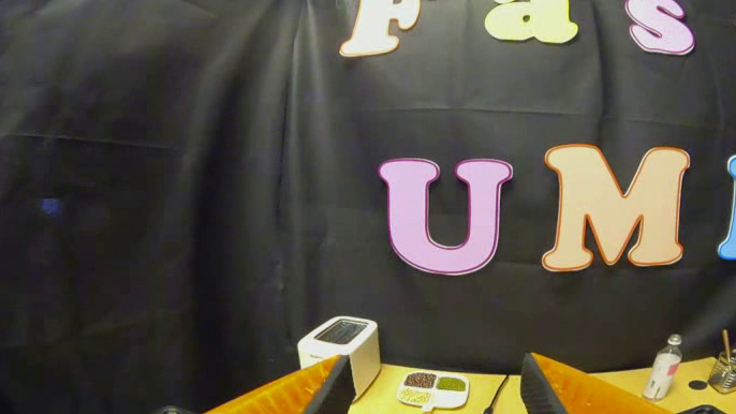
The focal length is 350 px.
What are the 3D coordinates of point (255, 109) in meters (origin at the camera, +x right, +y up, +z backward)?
(-0.317, 0.294, -0.872)

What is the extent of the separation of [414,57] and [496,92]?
226mm

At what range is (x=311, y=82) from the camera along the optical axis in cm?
89.4

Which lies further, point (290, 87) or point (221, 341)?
point (290, 87)

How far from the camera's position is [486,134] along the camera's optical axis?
0.683m

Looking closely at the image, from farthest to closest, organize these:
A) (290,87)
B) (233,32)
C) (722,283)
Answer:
1. (290,87)
2. (233,32)
3. (722,283)

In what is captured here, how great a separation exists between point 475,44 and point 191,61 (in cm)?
67.4

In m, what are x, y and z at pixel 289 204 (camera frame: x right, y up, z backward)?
(-0.218, 0.008, -0.923)

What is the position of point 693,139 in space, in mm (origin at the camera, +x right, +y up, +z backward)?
(726, 182, -501)

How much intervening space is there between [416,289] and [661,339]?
63.7 centimetres

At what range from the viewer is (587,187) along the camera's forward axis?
60.3cm

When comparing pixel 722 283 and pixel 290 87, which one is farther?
pixel 290 87

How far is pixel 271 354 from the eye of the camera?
0.886m

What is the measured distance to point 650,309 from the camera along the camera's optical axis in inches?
21.78

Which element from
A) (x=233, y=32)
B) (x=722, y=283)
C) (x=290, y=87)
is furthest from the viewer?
(x=290, y=87)

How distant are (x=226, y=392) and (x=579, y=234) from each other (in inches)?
38.27

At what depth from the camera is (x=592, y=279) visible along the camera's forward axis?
608mm

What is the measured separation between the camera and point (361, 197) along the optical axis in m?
0.808

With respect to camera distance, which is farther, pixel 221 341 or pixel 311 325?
pixel 311 325

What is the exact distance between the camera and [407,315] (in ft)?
2.490

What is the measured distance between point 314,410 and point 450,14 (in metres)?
0.904

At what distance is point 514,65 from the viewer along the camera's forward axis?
66.0 cm

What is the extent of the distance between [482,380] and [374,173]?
60.9 cm
